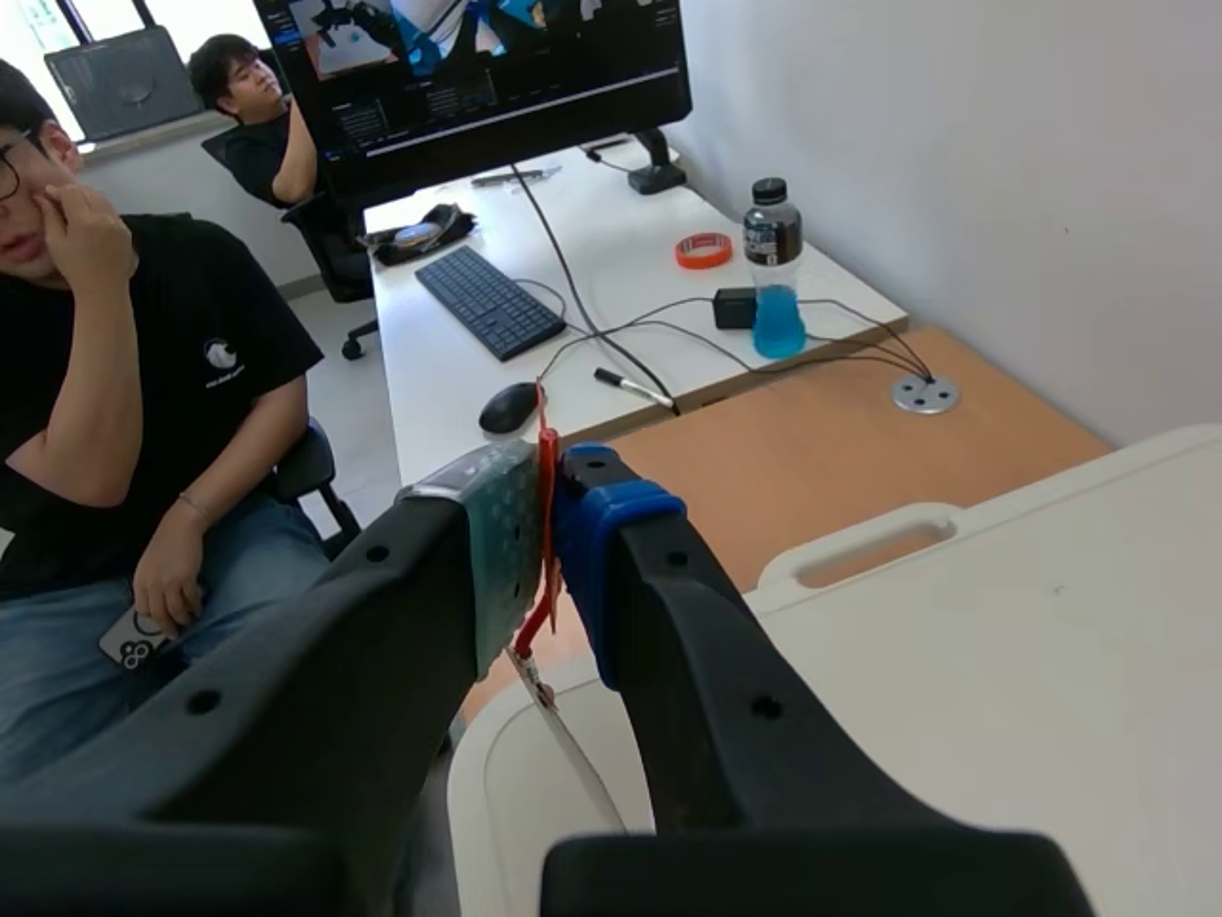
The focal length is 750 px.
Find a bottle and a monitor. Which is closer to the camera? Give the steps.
Bottle: pixel (774, 220), depth ~ 85.3 cm
Monitor: pixel (422, 94), depth ~ 114.9 cm
Compare the depths: 85.3 < 114.9
Closer to the camera: bottle
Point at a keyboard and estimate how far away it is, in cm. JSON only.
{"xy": [510, 323], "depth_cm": 114.5}
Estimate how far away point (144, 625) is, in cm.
100.6
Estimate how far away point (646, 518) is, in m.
0.102
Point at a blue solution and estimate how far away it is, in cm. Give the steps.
Location: (778, 333)
Edges: (779, 285), (779, 358)
Apparent span = 358 - 285 = 73 px
Physical span ~ 9.4 cm
Depth = focal length * physical span / apparent span = 750 * 9.4 / 73 = 96.6 cm
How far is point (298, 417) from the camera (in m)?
1.119
